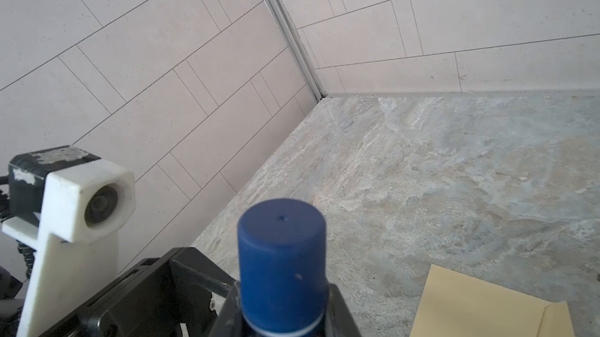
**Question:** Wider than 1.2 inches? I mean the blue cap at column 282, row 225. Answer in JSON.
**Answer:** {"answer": false}

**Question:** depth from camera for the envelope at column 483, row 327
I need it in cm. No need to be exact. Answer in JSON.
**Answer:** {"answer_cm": 28}

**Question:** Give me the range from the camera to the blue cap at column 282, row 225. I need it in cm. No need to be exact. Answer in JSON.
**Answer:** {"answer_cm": 7}

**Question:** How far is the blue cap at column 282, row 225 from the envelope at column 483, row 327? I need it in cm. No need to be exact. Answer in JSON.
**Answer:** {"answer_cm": 33}

